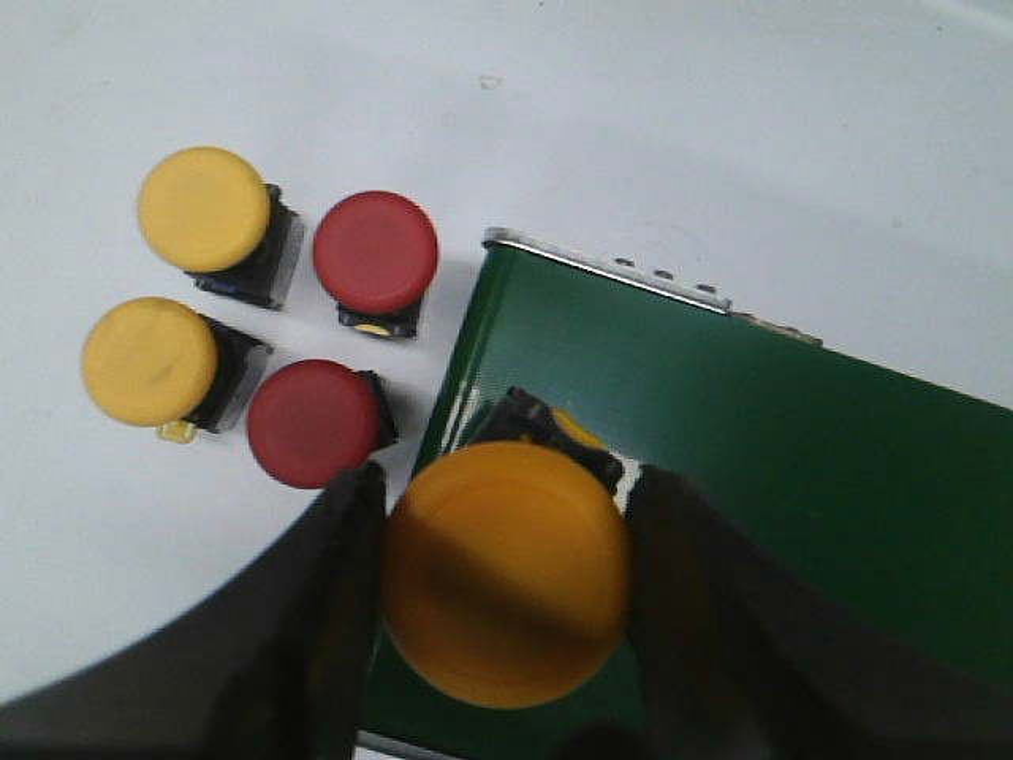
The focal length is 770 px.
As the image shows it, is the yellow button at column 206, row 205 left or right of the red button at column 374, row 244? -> left
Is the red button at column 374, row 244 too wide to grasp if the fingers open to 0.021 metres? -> Yes.
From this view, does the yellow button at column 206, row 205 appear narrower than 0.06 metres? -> Yes.
